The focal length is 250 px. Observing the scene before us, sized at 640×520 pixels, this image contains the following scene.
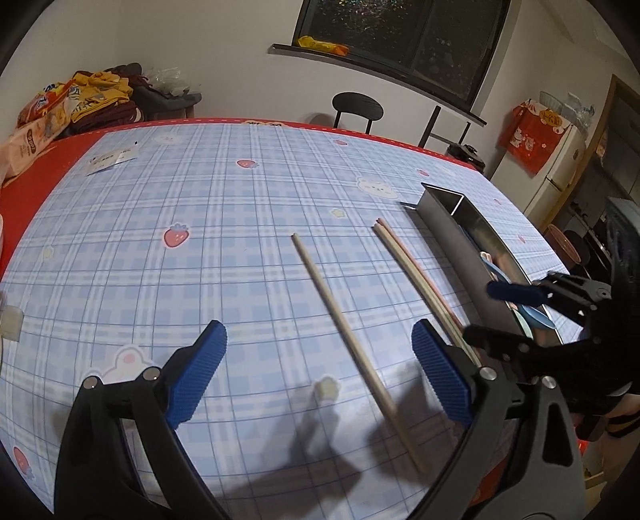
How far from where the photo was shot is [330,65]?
951 mm

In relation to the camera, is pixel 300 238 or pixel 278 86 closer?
pixel 300 238

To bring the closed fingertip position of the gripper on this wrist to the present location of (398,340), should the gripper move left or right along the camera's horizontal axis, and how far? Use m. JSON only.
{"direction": "right", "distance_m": 0.063}

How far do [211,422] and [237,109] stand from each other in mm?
1257

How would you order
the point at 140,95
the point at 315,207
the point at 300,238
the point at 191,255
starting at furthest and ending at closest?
the point at 140,95 > the point at 315,207 > the point at 300,238 > the point at 191,255

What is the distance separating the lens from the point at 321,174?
13.29 inches

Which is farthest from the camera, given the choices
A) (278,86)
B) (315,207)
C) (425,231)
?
(278,86)

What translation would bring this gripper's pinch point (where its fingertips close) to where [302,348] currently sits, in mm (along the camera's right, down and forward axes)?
(-12, 28, 29)

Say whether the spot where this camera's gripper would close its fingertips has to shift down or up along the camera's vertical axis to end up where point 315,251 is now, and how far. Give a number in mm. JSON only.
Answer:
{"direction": "up", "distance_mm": 40}

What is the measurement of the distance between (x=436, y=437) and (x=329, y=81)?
1351mm

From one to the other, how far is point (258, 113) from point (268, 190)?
1.03 m

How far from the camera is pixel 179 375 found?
2.63 inches

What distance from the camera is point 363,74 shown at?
101.8 cm

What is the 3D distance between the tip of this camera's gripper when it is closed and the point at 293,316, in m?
0.05

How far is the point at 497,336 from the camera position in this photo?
127 mm

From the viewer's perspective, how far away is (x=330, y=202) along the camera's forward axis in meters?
0.29

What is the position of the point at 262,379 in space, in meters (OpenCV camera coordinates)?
(-0.036, 0.076, 0.138)

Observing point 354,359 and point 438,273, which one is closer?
point 354,359

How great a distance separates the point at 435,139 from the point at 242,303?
173.5 cm

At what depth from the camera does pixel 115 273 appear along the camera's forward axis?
0.499 ft

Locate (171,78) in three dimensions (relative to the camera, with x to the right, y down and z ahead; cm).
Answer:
(-55.4, -66.5, 60.8)

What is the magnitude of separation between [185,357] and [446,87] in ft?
6.41

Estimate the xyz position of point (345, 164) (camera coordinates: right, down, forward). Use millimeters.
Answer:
(42, -151, 384)

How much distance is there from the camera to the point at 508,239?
386mm

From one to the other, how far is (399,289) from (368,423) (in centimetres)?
12.6

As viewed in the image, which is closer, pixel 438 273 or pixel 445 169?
pixel 438 273

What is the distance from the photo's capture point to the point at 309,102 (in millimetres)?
1082
